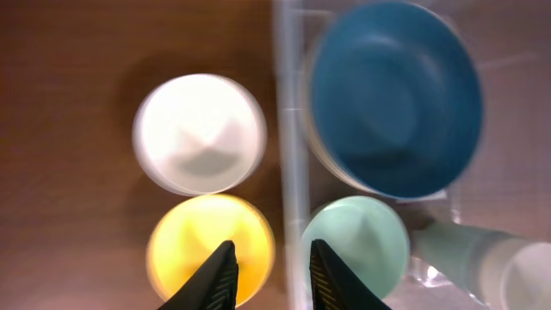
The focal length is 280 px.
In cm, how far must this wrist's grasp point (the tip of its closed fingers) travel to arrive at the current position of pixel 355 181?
18.0

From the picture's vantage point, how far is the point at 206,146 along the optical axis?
322 millimetres

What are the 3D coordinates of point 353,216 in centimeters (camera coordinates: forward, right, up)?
(34.2, 9.4, -7.5)

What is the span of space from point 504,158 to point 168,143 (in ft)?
1.45

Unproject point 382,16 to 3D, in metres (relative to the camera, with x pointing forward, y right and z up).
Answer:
(0.290, 0.111, 0.145)

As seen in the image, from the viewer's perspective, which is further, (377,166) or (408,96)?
(408,96)

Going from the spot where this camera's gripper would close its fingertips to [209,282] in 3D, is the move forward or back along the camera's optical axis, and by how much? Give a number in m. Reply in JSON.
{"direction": "back", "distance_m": 0.031}

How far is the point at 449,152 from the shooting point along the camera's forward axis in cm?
30.5

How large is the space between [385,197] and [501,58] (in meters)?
0.26

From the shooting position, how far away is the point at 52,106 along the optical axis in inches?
11.75

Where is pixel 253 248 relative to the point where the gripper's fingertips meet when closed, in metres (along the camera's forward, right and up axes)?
(0.224, -0.025, -0.072)

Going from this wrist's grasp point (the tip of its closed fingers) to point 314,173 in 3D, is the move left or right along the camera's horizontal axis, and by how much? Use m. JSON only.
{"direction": "right", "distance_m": 0.047}

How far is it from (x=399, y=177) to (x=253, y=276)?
0.623 feet

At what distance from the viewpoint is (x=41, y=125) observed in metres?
0.30

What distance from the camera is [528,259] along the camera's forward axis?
0.24 m

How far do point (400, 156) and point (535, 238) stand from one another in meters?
0.26

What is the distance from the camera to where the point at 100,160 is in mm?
306

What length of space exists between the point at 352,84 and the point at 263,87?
10.4 cm

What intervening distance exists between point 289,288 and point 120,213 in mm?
214

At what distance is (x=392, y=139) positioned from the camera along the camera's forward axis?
0.33 meters

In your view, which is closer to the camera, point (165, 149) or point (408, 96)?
point (165, 149)

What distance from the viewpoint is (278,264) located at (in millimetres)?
335

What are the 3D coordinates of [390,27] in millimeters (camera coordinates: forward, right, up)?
(303, 124, 140)

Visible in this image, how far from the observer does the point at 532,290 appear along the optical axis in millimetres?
239
